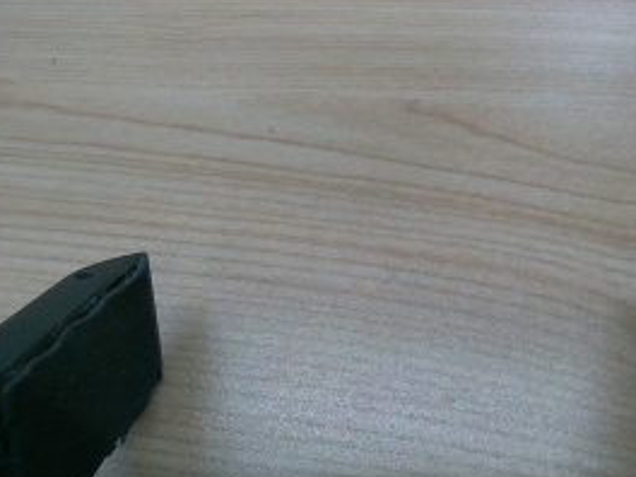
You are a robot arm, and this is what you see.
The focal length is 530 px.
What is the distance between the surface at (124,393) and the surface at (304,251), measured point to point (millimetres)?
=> 45 mm
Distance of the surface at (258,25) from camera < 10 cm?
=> no
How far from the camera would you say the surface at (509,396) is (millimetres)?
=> 92 mm
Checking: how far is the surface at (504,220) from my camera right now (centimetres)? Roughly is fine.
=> 11 cm
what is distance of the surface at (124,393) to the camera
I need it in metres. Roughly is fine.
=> 0.08 m
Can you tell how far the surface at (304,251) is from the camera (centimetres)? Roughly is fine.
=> 11 cm
